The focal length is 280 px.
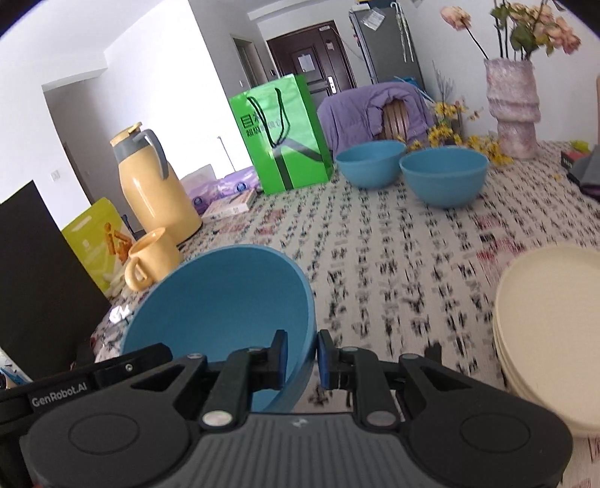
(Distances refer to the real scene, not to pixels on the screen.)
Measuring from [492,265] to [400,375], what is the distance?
0.276 meters

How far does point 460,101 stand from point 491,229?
1.904 meters

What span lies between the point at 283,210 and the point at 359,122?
2.674 ft

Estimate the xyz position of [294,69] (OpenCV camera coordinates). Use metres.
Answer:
(-0.120, -3.482, 3.921)

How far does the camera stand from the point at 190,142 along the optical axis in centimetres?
276.0

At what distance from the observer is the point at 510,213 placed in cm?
33.5

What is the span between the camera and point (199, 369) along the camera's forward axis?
8.0cm

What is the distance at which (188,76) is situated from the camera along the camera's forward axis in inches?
88.94

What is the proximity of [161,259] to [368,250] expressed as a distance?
0.390 m

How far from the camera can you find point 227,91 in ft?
8.058

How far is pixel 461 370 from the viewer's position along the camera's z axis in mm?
199

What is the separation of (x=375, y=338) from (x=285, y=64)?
5.145m

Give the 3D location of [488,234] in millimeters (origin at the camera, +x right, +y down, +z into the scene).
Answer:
(256, -50, 318)

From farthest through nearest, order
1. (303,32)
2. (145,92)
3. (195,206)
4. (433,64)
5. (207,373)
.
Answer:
(303,32), (145,92), (433,64), (195,206), (207,373)

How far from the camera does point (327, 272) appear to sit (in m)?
0.369

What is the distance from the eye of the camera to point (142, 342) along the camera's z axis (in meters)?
0.170

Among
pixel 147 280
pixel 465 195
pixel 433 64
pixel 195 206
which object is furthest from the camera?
pixel 433 64

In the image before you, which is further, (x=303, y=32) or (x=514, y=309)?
(x=303, y=32)

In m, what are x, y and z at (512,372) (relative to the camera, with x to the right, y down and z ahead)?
(0.151, 0.073, 0.147)

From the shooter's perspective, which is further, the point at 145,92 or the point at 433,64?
the point at 145,92

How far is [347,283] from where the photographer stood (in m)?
0.339

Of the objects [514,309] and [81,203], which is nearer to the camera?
[514,309]

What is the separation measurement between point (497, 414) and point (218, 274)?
0.191 meters
